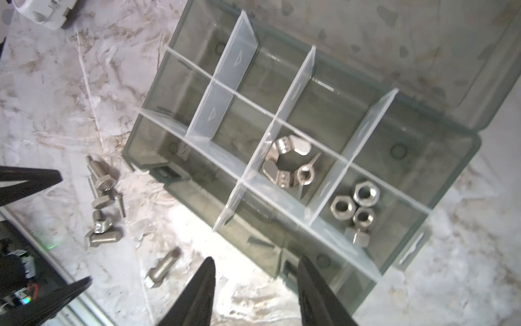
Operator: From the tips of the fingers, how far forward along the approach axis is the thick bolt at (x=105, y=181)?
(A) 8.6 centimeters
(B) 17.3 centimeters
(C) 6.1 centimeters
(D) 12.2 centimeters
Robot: (B) 17.3 centimeters
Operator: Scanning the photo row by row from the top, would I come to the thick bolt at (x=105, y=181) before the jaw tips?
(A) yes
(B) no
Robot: (A) yes
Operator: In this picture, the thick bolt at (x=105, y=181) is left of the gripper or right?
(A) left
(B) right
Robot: (A) left
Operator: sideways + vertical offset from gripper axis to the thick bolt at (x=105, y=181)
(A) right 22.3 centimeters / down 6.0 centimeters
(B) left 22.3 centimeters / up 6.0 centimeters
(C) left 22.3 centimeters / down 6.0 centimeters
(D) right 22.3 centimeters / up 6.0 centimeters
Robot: (C) left 22.3 centimeters / down 6.0 centimeters
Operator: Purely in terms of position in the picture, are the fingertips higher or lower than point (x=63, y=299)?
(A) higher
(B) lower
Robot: (A) higher
